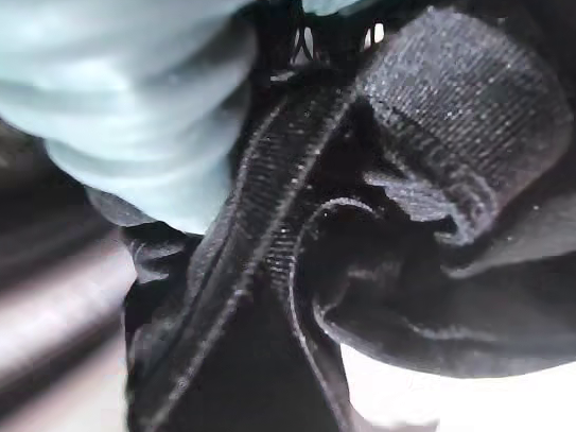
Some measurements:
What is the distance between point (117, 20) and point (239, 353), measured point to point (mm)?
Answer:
59
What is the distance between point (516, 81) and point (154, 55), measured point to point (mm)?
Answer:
60
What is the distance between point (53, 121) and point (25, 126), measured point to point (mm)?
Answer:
7
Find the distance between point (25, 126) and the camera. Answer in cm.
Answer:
6.1
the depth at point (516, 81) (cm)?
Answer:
5.6
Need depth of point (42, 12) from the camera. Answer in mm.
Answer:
47
